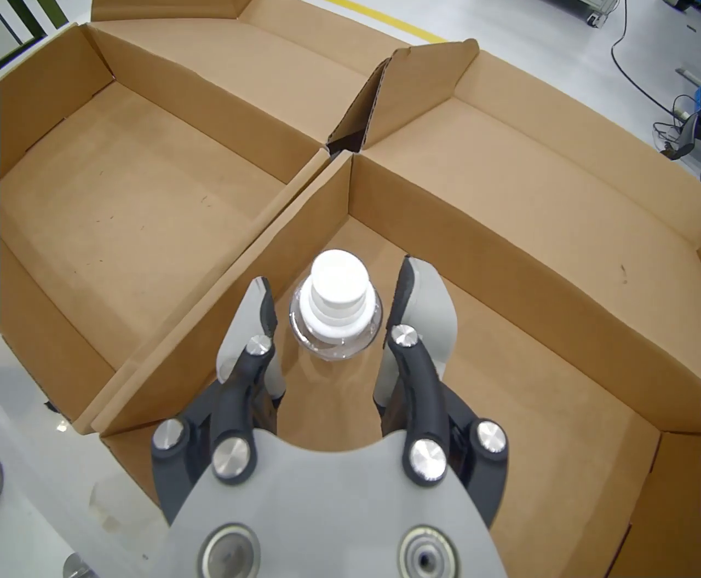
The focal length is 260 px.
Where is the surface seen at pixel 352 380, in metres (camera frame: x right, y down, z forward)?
(0.012, 0.073, 0.187)

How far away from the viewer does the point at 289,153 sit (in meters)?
0.20

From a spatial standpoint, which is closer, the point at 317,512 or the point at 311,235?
the point at 317,512

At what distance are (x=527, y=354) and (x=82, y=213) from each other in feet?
1.30

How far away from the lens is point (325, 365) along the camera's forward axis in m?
0.19

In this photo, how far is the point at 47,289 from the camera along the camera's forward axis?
0.21 metres

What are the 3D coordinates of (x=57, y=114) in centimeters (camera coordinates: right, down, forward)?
(-29.9, -17.8, 26.0)

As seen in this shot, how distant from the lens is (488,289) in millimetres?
190

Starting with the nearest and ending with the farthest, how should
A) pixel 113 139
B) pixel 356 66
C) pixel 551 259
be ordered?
pixel 551 259
pixel 113 139
pixel 356 66

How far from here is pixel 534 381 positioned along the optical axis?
18.6 centimetres

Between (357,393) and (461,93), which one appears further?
(461,93)

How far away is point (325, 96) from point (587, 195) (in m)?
0.25

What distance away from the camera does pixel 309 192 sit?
15.9 cm

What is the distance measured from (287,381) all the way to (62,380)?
130 mm

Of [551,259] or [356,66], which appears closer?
[551,259]

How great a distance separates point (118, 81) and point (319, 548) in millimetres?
441

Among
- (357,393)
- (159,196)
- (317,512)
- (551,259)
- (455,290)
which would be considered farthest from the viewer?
(159,196)

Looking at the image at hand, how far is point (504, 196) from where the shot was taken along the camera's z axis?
0.18m

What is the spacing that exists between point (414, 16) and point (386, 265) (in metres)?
2.04

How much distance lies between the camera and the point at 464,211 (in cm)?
15.6

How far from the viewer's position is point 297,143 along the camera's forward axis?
185 mm

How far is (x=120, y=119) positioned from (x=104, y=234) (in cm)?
14.1

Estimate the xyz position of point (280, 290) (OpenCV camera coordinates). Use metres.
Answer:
(-0.043, 0.010, 0.200)
